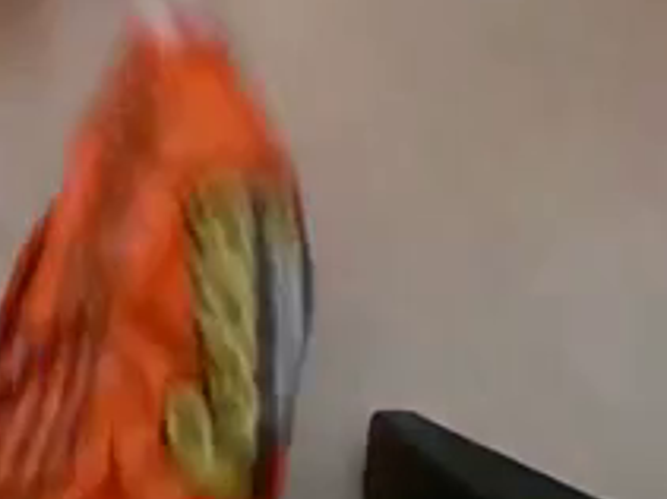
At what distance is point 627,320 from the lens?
0.13 meters

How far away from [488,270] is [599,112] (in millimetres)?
27

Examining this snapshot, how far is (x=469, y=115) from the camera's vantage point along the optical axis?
0.14 metres

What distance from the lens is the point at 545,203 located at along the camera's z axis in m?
0.14

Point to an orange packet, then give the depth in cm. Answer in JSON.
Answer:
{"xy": [131, 399], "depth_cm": 8.7}

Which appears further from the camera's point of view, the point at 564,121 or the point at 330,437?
the point at 564,121

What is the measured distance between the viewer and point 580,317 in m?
0.13

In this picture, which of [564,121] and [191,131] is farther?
[564,121]

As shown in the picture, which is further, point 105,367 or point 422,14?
point 422,14

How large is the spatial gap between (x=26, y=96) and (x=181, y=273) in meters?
0.06

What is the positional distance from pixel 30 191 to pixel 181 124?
0.135 ft

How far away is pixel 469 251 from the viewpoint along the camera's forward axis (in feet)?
0.43

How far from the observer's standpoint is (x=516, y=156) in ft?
0.45

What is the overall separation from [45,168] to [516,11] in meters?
0.07

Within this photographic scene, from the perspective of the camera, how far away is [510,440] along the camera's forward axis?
0.12m

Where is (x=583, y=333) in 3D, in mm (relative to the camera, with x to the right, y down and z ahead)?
(28, 10, 130)

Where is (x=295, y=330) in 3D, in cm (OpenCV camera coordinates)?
(-0.4, 0.7, 9.7)

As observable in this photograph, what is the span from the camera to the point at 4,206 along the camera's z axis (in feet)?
0.41
